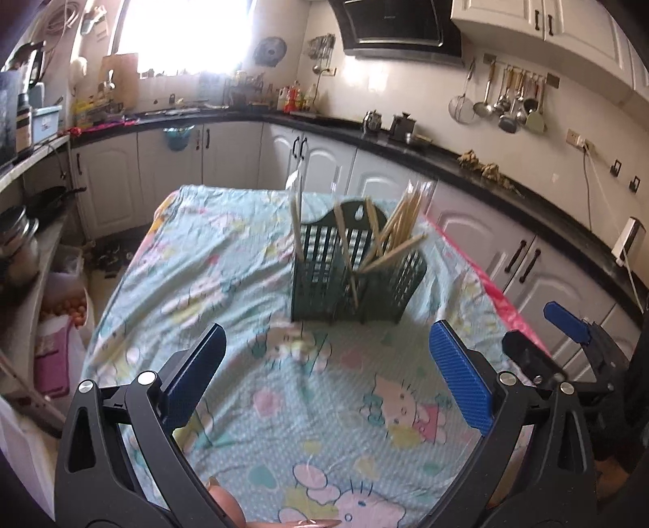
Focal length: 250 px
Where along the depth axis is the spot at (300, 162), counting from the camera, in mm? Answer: Roughly 1301 millimeters.
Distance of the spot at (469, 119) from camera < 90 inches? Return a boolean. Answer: True
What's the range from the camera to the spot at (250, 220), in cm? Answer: Roughly 55.6 centimeters.
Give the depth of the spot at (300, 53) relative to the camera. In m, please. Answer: Roughly 1.693 meters.
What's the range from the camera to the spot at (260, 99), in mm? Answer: Roughly 1698 millimeters.
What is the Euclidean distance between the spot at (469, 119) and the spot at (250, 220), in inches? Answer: Roughly 48.1 inches.
